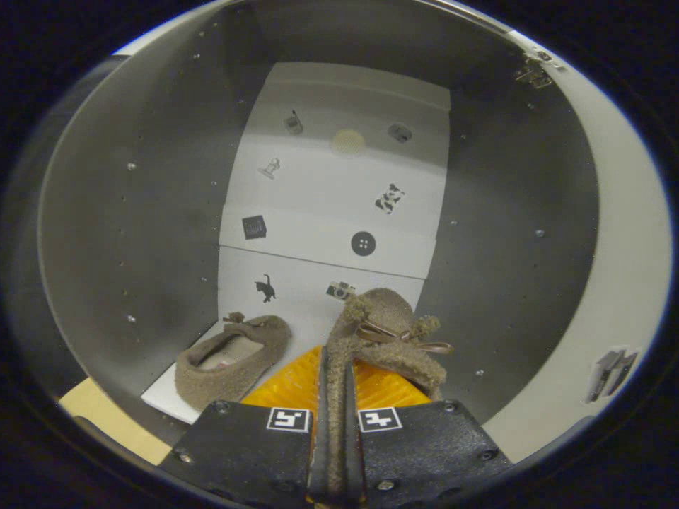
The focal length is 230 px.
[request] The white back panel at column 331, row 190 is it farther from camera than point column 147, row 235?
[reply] yes
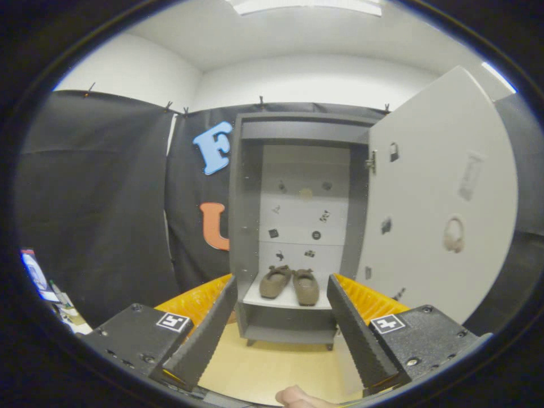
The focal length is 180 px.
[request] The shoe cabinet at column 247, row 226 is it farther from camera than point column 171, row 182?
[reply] no
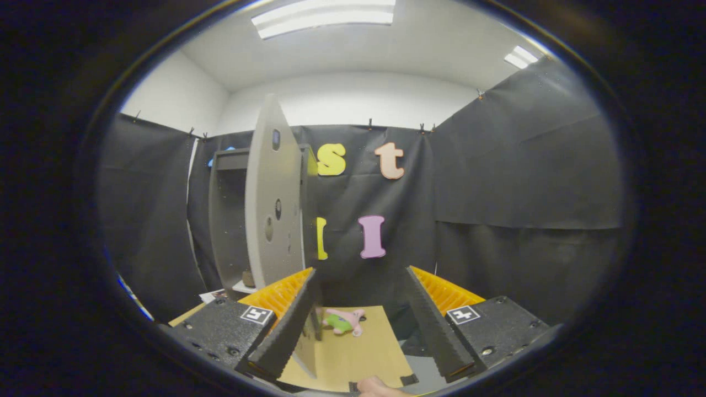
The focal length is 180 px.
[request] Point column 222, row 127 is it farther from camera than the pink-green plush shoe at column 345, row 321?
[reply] yes
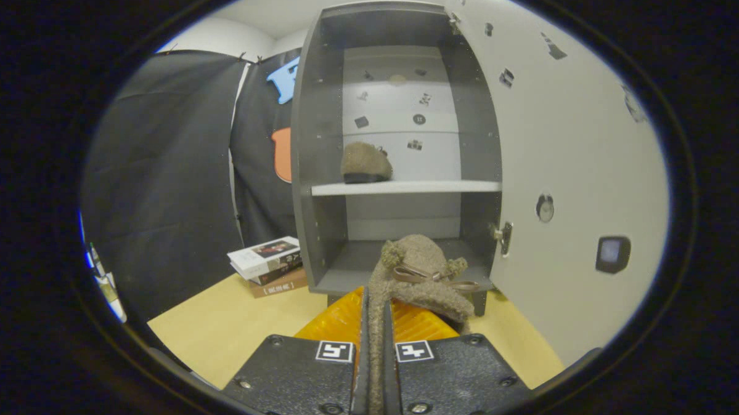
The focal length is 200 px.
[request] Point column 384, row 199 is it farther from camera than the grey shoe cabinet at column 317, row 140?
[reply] yes
